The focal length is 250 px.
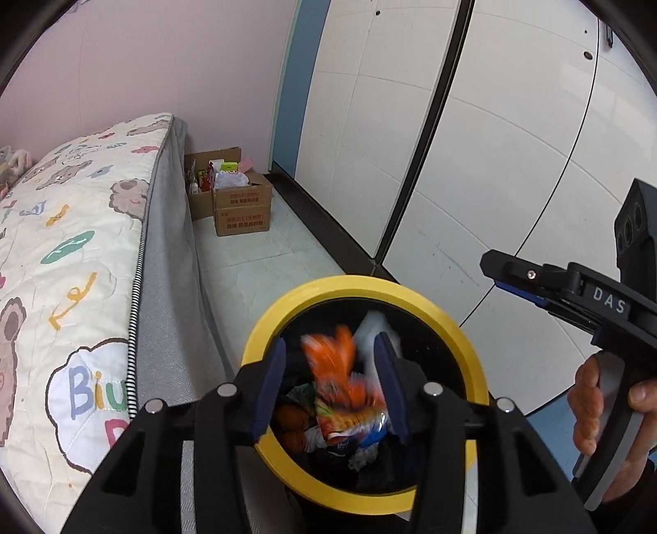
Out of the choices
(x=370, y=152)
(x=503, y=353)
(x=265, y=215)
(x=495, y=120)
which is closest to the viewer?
(x=495, y=120)

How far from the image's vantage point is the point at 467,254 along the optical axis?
61.0cm

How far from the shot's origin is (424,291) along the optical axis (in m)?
0.77

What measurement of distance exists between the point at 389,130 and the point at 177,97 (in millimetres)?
1208

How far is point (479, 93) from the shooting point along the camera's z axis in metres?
0.41

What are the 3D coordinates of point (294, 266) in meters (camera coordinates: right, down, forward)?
(-0.155, -0.059, 1.136)

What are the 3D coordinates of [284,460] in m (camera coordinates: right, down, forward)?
(-0.034, 0.140, 0.156)

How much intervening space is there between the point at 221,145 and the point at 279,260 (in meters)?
0.90

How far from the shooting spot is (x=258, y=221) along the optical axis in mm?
1217

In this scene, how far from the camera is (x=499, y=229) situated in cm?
50.9

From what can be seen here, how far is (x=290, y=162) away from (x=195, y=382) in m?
1.38

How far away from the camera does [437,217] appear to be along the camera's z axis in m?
0.67

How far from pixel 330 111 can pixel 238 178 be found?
50.5cm

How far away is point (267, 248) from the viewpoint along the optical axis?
3.884ft

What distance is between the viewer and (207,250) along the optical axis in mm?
1086

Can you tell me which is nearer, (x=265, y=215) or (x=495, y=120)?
(x=495, y=120)

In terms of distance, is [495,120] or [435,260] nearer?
[495,120]

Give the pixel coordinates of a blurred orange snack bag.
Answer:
[337,378]

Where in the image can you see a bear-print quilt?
(74, 254)
